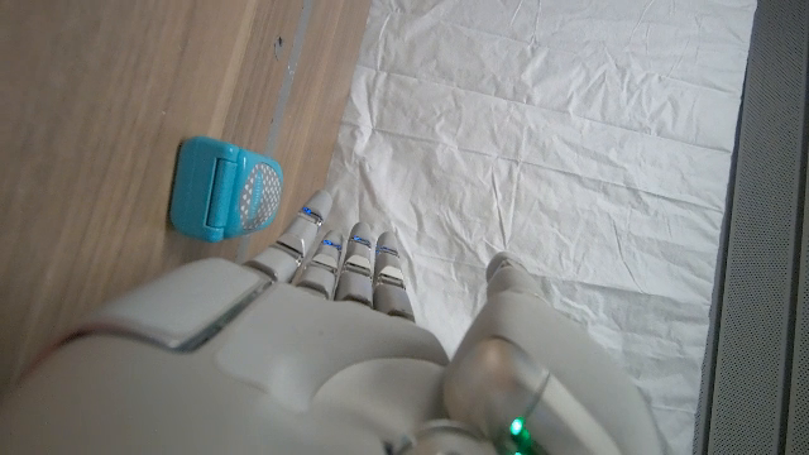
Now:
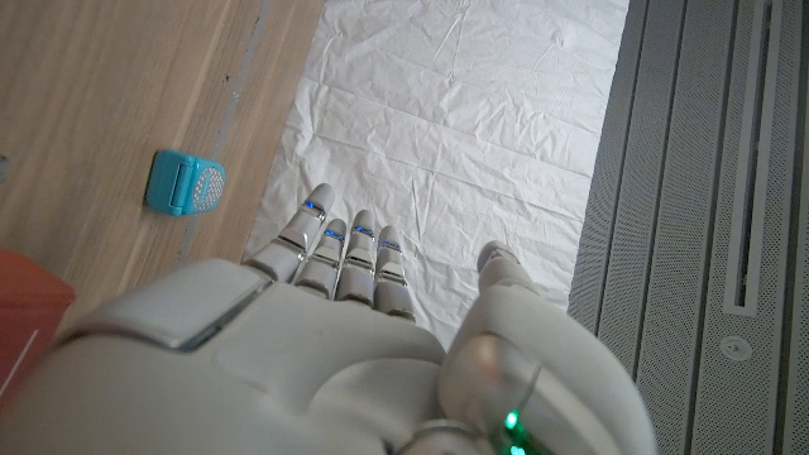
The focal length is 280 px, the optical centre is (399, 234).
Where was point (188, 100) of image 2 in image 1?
[228, 62]
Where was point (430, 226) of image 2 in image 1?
[517, 229]
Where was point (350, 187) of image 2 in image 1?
[418, 188]
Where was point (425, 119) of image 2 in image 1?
[503, 98]
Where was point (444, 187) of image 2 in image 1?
[532, 180]
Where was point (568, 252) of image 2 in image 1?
[704, 252]
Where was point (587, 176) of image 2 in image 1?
[725, 150]
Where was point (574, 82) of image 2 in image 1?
[699, 29]
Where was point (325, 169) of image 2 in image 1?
[388, 169]
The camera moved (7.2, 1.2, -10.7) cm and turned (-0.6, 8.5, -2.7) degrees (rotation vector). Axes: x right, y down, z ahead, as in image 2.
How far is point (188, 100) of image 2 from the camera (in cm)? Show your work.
Match in image 1: (228, 62)
Lens distortion: small, but non-square pixels can throw off triangulation
Depth by eye ~ 25.6 cm
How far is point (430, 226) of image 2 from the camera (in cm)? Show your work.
Match in image 1: (517, 229)
Lens distortion: small
Without the rotation = (517, 229) rotated by (0.6, -8.5, 2.7) degrees = (471, 231)
Shift in x = 471 - 430 = 41 px
Pixels from centre = 471 - 399 = 72 px
Depth = (focal length * move right - pixels from centre * move ahead) / shift = (280 * 7.2 - 72 * (-10.7)) / 41 = (2016 - (-770.4)) / 41 = 2786.4 / 41 = 68.0 cm
